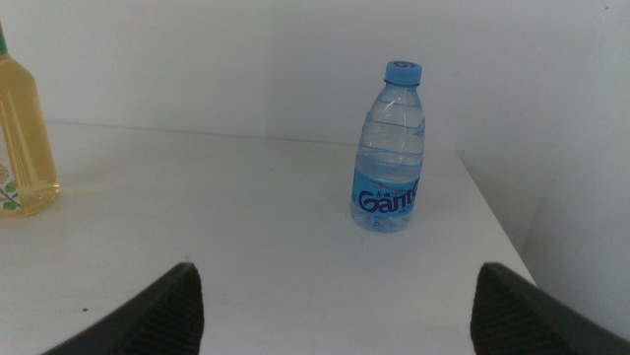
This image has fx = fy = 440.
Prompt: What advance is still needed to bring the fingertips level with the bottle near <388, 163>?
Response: 11.5 inches

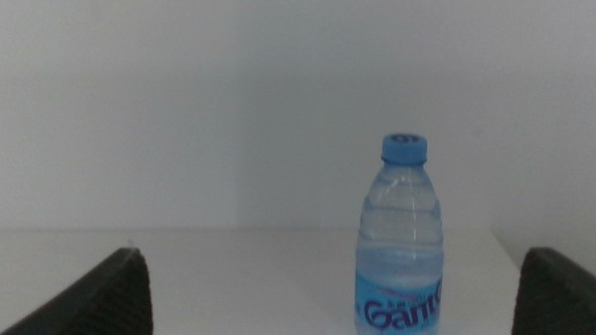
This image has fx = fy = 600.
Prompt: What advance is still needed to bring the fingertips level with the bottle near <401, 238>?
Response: 10.7 inches

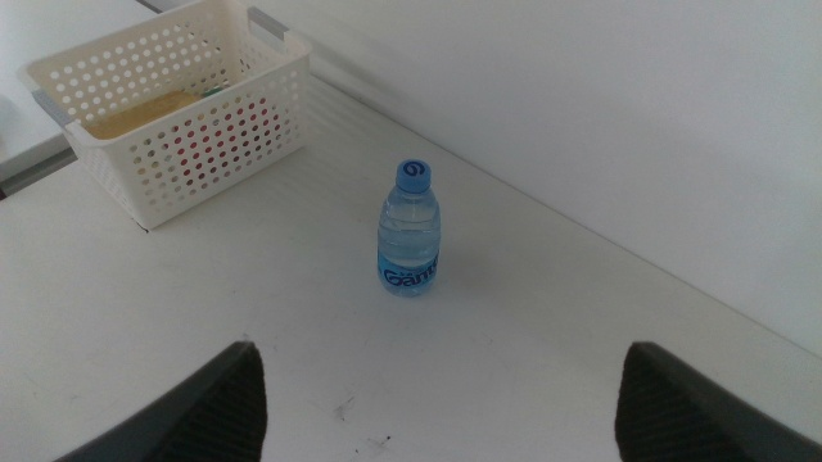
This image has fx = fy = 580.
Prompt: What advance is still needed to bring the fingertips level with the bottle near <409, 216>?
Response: 16.3 inches

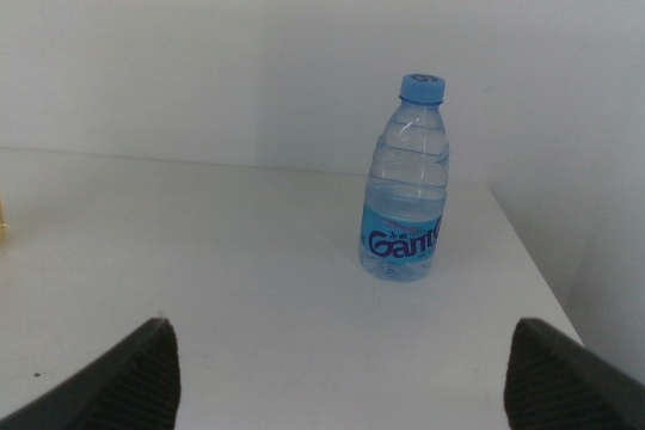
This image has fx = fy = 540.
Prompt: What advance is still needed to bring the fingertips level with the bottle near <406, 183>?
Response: 11.5 inches

